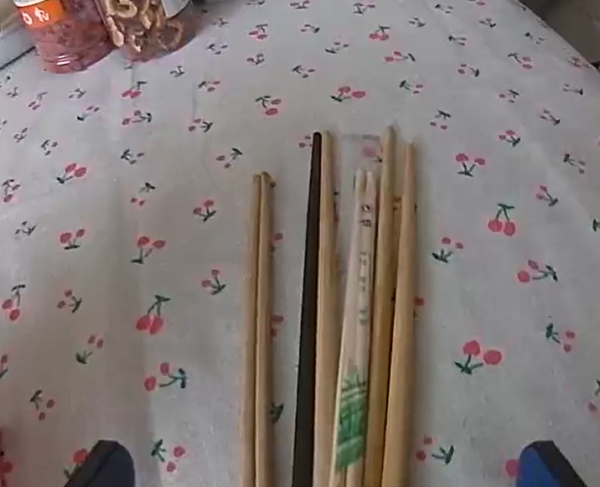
farther from viewpoint the point at 4,67 vs the point at 19,436: The point at 4,67.
farther from viewpoint the point at 240,135 vs the point at 359,224: The point at 240,135.
farther from viewpoint the point at 106,250 vs the point at 182,432: The point at 106,250.
camera range to the point at 281,187: 23.0 centimeters.
true distance the point at 19,436 to the point at 240,135: 17.1 centimeters.
Euclidean the point at 182,432–the point at 281,187: 11.5 centimeters.
the point at 106,250 to the point at 359,224 dist: 11.1 centimeters.
